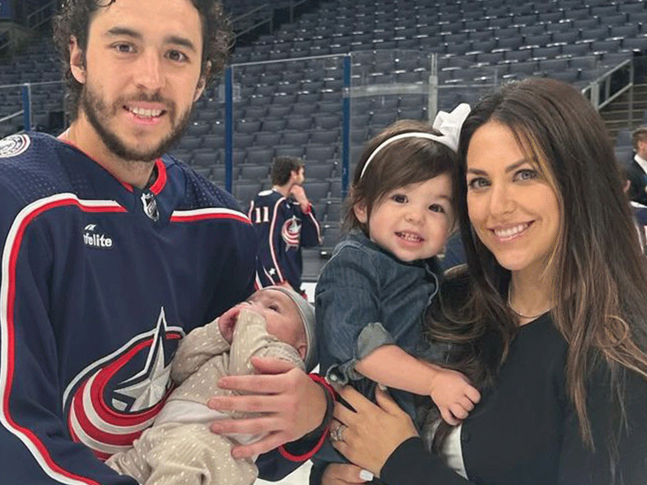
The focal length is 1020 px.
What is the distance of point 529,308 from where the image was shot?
1489mm

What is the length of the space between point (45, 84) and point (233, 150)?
1714mm

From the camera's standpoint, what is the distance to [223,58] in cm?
163

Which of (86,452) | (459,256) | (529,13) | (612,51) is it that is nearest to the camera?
(86,452)

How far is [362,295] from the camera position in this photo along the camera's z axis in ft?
5.67

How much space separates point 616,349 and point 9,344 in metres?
0.75

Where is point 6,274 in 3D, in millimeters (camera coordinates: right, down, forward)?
(-371, 38, 1174)

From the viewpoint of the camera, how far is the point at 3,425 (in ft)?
3.76

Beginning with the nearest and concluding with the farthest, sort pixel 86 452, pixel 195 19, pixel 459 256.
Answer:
pixel 86 452
pixel 195 19
pixel 459 256

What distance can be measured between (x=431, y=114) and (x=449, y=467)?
4443mm

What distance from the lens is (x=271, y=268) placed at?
6.65m

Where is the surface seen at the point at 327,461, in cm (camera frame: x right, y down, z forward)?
(1, 36, 166)

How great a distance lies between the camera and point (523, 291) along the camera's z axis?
151cm

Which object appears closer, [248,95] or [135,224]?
[135,224]

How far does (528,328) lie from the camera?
1.45 meters

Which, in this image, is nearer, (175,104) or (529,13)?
(175,104)

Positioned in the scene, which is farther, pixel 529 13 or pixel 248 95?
pixel 529 13

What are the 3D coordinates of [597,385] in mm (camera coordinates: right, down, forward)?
(349, 183, 1316)

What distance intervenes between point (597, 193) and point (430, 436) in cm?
45

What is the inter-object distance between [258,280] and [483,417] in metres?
0.44

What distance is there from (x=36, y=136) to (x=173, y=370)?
0.39 m

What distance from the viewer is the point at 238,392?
148 cm

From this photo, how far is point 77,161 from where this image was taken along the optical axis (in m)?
1.37
